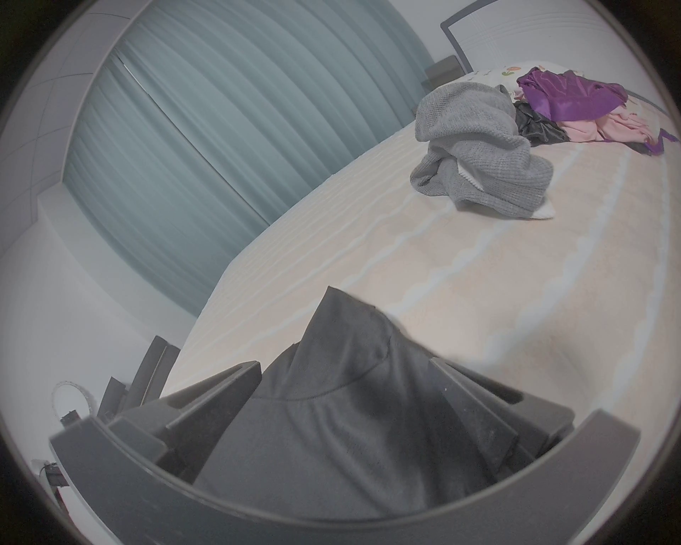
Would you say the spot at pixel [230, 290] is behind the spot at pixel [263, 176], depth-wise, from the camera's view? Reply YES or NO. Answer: NO
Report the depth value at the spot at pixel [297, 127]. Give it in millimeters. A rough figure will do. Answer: It's 975mm away.
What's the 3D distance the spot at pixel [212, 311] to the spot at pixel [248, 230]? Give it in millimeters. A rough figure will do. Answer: Somewhere around 904mm.
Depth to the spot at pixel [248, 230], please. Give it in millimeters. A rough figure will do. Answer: About 1356mm from the camera.
